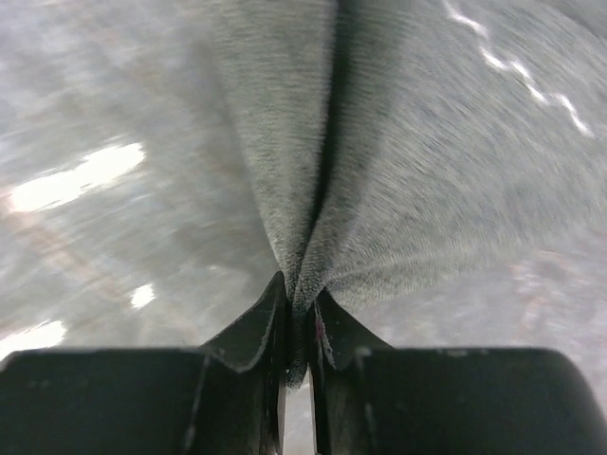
Q1. I'm trying to tell which is farther from the camera, the spot at pixel column 576, row 349 or the spot at pixel column 48, row 28.
A1. spot at pixel column 576, row 349

Q2. Depth check: which is nearer the camera, the spot at pixel column 66, row 172 or the spot at pixel column 546, row 365?
A2. spot at pixel column 546, row 365

Q3. Distance from the spot at pixel column 546, row 365 to the spot at pixel column 292, row 52, in inches? Roughly is fine. Leave out the unit.
A3. 4

